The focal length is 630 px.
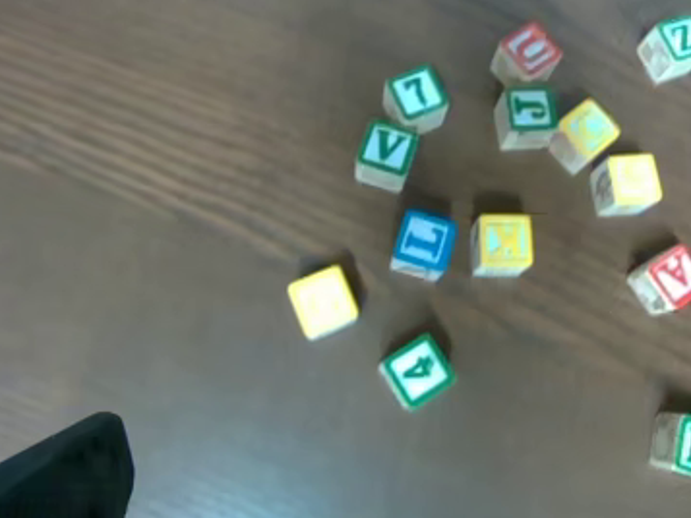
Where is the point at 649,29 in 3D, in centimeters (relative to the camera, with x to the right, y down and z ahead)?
(21.5, -16.2, 41.4)

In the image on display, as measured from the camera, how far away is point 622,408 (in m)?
0.361

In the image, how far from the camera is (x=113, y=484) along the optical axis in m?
0.098

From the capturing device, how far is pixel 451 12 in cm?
41.7

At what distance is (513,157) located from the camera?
0.394 m

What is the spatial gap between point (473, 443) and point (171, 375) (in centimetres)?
17.4

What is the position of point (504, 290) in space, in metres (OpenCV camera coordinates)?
(0.097, 0.019, 0.376)

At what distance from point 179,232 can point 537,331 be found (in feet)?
0.724

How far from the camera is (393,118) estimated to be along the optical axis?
15.33 inches

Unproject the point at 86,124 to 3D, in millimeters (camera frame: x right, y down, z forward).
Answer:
(-155, -82, 400)

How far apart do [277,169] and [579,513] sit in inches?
10.59

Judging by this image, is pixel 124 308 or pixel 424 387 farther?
pixel 124 308

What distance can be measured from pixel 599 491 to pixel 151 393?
259 millimetres

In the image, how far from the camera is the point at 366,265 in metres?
0.380

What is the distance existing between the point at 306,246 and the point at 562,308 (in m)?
0.160

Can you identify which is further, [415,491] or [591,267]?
[591,267]

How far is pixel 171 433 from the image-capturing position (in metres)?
0.361

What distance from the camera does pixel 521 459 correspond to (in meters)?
0.356

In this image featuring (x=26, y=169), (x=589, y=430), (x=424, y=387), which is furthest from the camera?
(x=26, y=169)

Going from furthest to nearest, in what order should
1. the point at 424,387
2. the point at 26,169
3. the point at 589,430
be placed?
the point at 26,169, the point at 589,430, the point at 424,387

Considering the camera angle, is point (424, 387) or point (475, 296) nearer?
point (424, 387)

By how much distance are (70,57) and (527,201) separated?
0.300 meters

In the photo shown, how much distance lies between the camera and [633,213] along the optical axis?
386mm
